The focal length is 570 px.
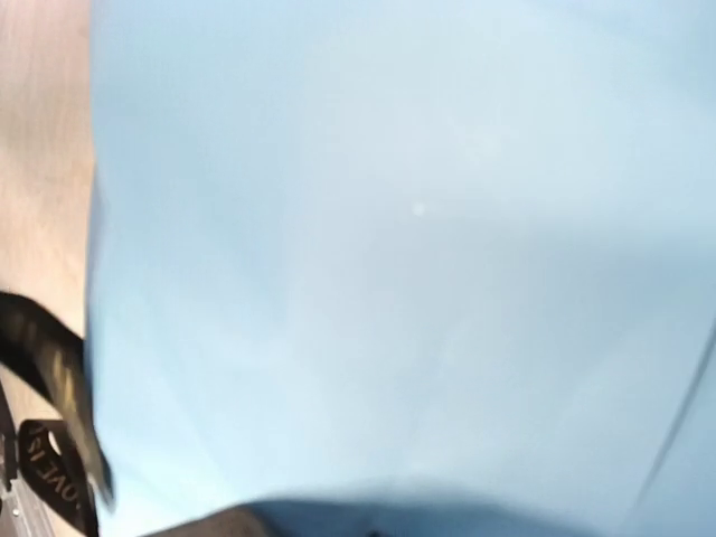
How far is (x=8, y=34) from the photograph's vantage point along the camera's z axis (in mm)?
424

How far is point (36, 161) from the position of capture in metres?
0.31

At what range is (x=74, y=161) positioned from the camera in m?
0.24

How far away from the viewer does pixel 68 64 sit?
252 mm

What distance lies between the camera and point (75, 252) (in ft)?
0.79

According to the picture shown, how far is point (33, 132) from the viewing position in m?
0.32

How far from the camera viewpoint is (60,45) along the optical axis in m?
0.27
